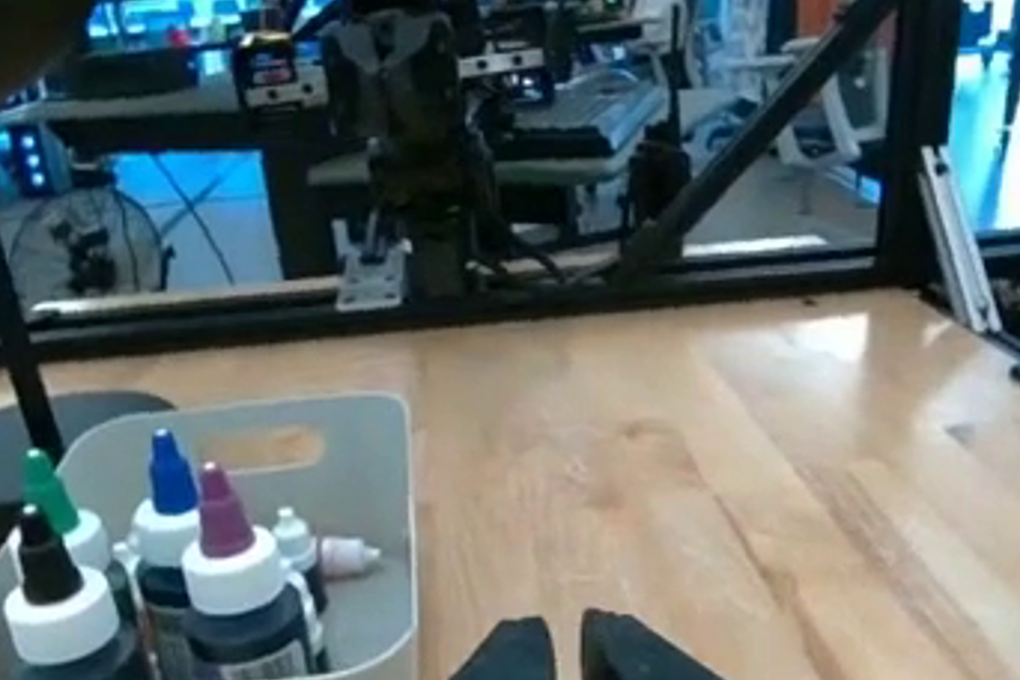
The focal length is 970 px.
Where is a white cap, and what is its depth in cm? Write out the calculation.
Position in the image: (58, 633)
Edges: (14, 636), (112, 602)
Span in the image = √((112 - 14)² + (636 - 602)²) = 104 px
Real span ≈ 2.6 cm
Depth = focal length · real span / span in the image = 970 · 2.6 / 104 = 24.2 cm
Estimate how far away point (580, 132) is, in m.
0.99
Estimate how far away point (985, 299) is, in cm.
66.7
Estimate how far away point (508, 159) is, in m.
0.98
